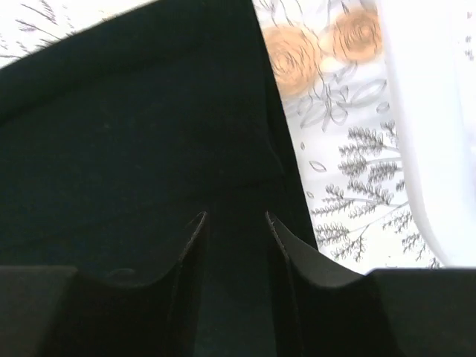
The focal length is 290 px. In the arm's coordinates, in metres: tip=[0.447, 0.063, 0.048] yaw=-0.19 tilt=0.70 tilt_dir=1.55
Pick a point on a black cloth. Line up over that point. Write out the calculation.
Black cloth: pixel (126, 126)
Going straight down, the gripper lands at: (243, 204)
Offset right in the picture ≈ -0.071 m
Offset up in the picture ≈ 0.046 m
Picture right, in the arm's axes = (cos(yaw), sin(yaw)) = (cos(-0.19), sin(-0.19)) = (0.982, -0.189)
Picture up, in the arm's axes = (-sin(yaw), cos(yaw)) = (0.189, 0.982)
Move = offset right × picture right + offset up × picture up = -0.071 × (0.982, -0.189) + 0.046 × (0.189, 0.982) = (-0.061, 0.059) m
Target = tip + move = (0.447, 0.063) + (-0.061, 0.059) = (0.386, 0.122) m
Length of the move = √((-0.061)² + 0.059²) = 0.085 m
Already lined up (within 0.02 m)? 0.085 ≥ 0.02, so no
